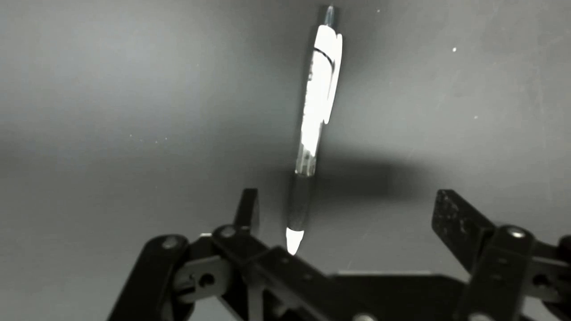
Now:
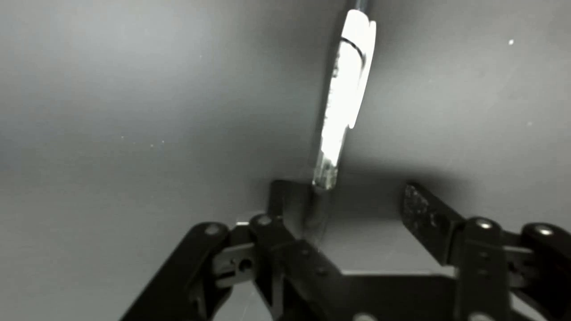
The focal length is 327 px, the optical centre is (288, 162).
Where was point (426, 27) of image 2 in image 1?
[384, 38]
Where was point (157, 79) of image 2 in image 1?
[161, 84]
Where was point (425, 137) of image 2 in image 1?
[389, 130]
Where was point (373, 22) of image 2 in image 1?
[339, 35]
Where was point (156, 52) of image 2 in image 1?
[161, 61]
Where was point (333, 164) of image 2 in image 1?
[311, 154]
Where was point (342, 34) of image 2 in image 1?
[315, 45]
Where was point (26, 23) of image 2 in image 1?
[52, 38]
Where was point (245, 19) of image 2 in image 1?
[234, 33]
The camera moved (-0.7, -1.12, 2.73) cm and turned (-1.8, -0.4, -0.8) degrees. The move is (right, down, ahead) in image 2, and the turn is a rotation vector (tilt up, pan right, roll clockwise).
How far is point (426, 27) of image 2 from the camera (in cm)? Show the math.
Match in image 1: (384, 38)
Lens distortion: small
With the camera's turn undone = (384, 38) rotated by (1.8, 0.4, 0.8) degrees = (390, 27)
Disparity in x = 390 - 426 = -36 px
Pixels from centre = 390 - 288 = 102 px
Depth = (focal length * move right - pixels from centre * move ahead) / disparity = (327 * (-0.7) - 102 * 2.73) / (-36) = (-228.9 - 278.46) / (-36) = -507.36 / (-36) = 14.1 cm
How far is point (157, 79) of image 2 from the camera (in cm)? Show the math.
Match in image 1: (161, 84)
Lens distortion: small
With the camera's turn undone = (161, 84) rotated by (1.8, 0.4, 0.8) degrees = (164, 72)
Disparity in x = 164 - 157 = 7 px, too small to triangulate
Depth ≈ 15.4 cm
